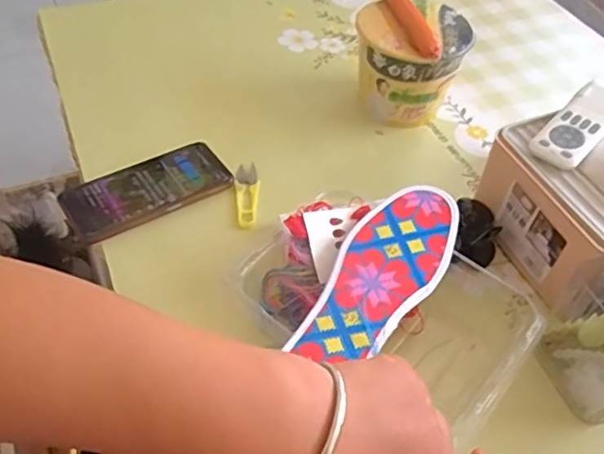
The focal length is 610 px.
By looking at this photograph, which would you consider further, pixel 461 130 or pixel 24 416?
pixel 461 130

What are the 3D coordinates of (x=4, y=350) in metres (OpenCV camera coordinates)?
(-0.118, 0.049, 0.242)

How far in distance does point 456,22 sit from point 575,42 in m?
0.305

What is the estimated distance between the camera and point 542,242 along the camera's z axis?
553 millimetres

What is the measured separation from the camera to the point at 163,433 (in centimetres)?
25.4

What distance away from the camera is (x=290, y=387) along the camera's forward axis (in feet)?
0.881

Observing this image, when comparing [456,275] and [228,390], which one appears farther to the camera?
[456,275]

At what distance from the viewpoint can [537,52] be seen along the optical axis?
2.878 feet

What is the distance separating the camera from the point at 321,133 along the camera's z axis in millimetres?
725

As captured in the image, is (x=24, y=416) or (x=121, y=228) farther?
(x=121, y=228)

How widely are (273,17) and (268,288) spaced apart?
508mm

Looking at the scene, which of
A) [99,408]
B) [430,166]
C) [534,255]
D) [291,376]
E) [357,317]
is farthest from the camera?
[430,166]

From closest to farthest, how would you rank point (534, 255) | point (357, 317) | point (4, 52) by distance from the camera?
1. point (357, 317)
2. point (534, 255)
3. point (4, 52)

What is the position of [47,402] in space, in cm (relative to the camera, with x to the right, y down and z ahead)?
(-10.3, 7.1, 24.6)

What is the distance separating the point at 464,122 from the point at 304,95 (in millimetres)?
203

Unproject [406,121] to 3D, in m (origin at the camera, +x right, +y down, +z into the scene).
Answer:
(0.124, -0.126, 0.728)

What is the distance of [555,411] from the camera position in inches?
19.51

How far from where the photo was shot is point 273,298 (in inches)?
21.51

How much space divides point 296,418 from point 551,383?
325 mm

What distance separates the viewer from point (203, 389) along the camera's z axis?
257 millimetres

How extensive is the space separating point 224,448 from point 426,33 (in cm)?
52.6

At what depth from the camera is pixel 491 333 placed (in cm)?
53.7

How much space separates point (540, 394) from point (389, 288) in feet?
0.498
